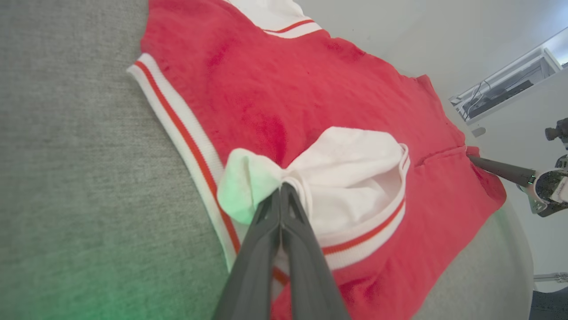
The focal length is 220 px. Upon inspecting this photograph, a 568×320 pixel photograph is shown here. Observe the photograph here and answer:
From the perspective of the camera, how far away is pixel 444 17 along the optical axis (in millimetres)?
485

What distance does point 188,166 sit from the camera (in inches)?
4.23

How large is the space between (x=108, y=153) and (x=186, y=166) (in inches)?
1.29

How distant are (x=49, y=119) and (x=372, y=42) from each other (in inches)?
22.77

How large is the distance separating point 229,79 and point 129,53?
6.0cm

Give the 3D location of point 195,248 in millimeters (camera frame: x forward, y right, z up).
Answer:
(95, -39, -35)

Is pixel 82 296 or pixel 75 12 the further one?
pixel 75 12

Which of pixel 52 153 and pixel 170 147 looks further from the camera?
pixel 170 147

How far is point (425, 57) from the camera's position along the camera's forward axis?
63.3 cm

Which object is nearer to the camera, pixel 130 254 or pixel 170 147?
pixel 130 254

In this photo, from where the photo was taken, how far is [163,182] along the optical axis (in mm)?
100

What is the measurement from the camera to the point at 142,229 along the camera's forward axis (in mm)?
88

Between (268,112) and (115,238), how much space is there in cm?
11.6

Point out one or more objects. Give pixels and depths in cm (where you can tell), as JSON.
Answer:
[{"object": "grey fabric tabletop", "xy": [66, 155], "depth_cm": 8.4}, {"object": "white sleeve", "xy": [351, 164]}]

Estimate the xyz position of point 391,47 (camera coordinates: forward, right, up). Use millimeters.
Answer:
(528, 267, 303)

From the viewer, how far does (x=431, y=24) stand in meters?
0.493

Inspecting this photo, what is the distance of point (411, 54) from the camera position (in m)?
0.571

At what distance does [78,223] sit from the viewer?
0.254ft
